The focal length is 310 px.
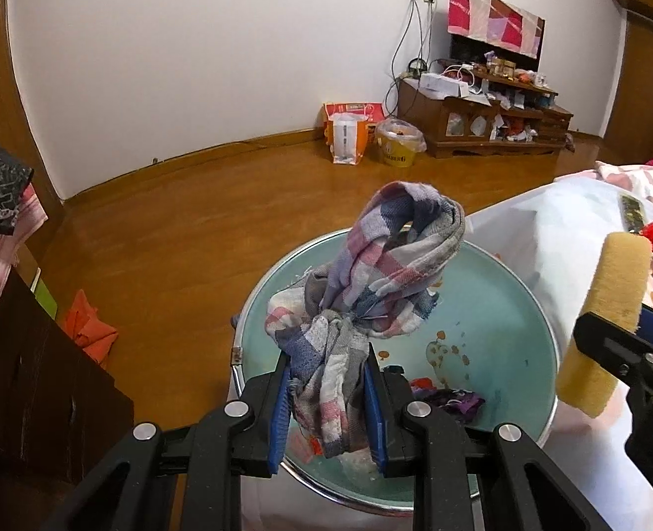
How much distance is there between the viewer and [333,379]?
9.2cm

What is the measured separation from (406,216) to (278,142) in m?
1.904

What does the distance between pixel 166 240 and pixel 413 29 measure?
187.9 centimetres

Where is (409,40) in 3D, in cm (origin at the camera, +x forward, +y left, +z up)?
(150.4, -52.4, 143.4)

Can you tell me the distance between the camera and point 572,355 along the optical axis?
0.101 meters

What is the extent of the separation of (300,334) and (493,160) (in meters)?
2.081

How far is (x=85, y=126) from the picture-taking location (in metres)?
1.292

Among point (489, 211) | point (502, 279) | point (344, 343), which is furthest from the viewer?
point (489, 211)

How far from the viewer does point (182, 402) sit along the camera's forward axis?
731 millimetres

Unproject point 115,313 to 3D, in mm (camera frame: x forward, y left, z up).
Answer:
(936, 791, -174)

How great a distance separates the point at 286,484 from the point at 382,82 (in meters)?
2.055

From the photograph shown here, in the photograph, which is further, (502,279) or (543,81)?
(543,81)

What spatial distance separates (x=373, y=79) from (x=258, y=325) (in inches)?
76.65

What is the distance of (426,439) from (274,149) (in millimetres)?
1909

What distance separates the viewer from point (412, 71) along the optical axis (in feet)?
5.419

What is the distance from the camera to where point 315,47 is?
4.757 ft

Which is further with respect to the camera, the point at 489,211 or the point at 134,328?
the point at 134,328

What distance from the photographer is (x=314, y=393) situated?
93 mm

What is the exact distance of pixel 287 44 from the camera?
1.400 m

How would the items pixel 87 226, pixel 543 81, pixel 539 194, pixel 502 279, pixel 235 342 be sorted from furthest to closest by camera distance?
pixel 543 81
pixel 87 226
pixel 539 194
pixel 502 279
pixel 235 342

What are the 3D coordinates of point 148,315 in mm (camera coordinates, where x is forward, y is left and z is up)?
(940, 632, -172)

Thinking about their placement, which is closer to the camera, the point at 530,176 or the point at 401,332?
the point at 401,332

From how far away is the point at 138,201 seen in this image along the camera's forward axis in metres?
1.468
